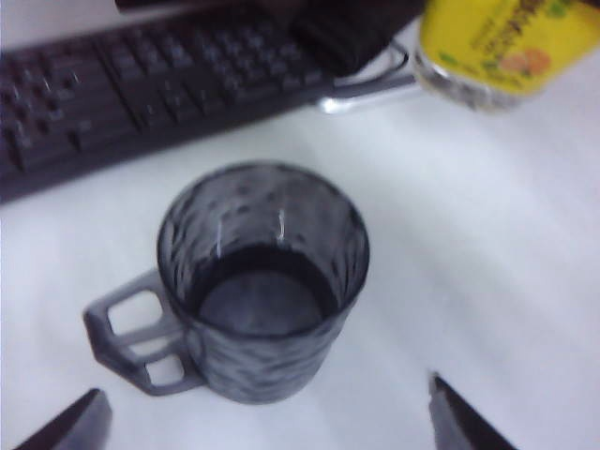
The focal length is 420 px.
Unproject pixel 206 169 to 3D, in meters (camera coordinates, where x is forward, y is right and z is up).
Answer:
(0.296, -0.070, 0.040)

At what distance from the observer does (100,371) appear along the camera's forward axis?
211 mm

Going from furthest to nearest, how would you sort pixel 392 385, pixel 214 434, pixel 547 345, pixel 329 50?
pixel 329 50
pixel 547 345
pixel 392 385
pixel 214 434

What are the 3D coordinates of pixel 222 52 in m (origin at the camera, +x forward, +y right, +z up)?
(0.331, -0.066, 0.134)

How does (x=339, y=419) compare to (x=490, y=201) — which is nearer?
(x=339, y=419)

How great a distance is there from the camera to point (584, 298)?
0.270m

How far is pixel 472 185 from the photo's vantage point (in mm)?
317

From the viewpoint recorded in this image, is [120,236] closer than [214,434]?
No

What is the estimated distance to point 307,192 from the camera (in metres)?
0.181

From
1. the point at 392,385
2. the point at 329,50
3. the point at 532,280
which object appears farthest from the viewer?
the point at 329,50

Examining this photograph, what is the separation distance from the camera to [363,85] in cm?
35.8

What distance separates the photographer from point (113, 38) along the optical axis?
0.328 metres

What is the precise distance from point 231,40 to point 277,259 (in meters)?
0.208

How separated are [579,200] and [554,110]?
0.107 meters

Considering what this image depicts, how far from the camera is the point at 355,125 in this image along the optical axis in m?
0.341

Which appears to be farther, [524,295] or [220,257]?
[524,295]

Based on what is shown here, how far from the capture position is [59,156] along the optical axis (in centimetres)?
26.0

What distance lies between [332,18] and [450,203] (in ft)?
0.623

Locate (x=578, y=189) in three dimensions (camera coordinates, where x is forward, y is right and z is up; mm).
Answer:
(326, 207, 28)

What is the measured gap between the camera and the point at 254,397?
194 mm

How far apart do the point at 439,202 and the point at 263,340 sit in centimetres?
20.7

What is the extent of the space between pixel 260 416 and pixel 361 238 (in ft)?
0.355

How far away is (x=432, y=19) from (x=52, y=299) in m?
0.228
